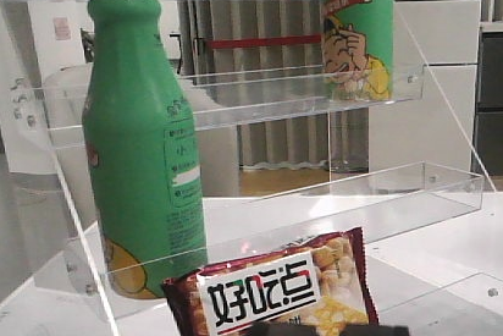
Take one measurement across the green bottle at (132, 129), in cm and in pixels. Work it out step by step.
Real span ≈ 6.5 cm
Edge pixels: (83, 136), (194, 122)
Span in the image = √((194 - 83)² + (136 - 122)²) = 112 px
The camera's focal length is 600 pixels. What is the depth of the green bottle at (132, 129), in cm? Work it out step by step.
Depth = focal length × real span / span in the image = 600 × 6.5 / 112 = 34.8 cm
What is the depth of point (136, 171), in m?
0.354
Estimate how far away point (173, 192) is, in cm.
36.6
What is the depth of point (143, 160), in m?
0.352
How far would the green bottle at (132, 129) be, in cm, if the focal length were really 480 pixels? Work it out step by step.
Depth = focal length × real span / span in the image = 480 × 6.5 / 112 = 27.9 cm
